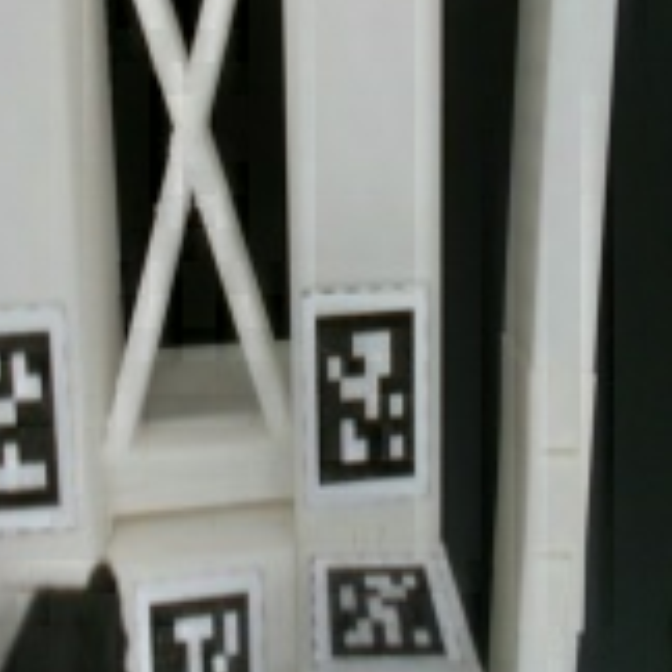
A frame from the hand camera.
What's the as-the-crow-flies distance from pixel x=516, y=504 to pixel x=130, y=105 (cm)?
I'd say 15.0 centimetres.
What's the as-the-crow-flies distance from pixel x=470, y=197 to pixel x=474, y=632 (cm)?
I'd say 9.4 centimetres.
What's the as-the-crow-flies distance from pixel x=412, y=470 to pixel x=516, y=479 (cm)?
I'd say 10.1 centimetres.
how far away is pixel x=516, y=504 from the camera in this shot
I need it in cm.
It's roughly 22.3 centimetres from the lens.
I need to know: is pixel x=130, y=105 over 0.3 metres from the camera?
No.
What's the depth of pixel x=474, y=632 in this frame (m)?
Approximately 0.251 metres.
